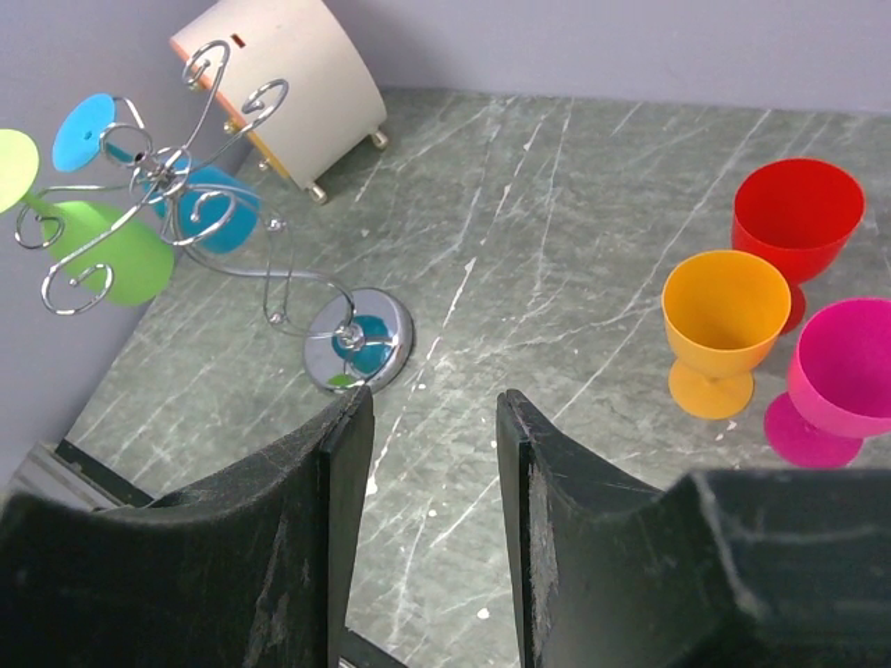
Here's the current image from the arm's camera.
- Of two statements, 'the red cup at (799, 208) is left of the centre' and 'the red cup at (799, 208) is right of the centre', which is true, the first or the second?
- The second
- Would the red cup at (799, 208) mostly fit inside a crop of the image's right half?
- Yes
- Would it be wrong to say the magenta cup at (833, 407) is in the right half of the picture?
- No
